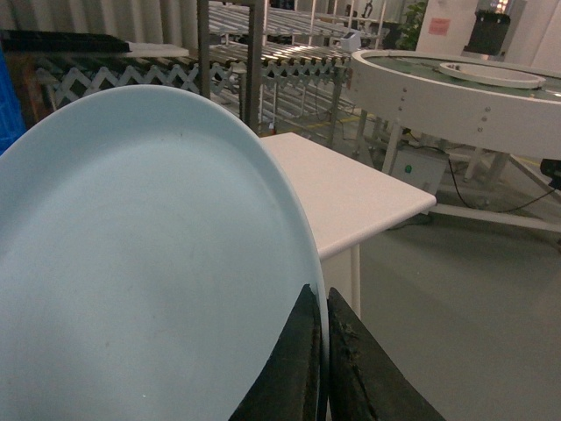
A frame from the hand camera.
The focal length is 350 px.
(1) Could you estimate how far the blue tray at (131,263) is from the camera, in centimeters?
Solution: about 13.5 cm
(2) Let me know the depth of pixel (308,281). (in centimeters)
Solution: about 11.1 cm
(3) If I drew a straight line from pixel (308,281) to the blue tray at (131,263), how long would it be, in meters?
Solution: about 0.070 m
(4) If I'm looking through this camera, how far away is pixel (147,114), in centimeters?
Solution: about 13.7 cm
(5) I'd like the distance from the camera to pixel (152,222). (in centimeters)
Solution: about 13.6 cm
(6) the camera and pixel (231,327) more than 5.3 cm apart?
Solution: yes
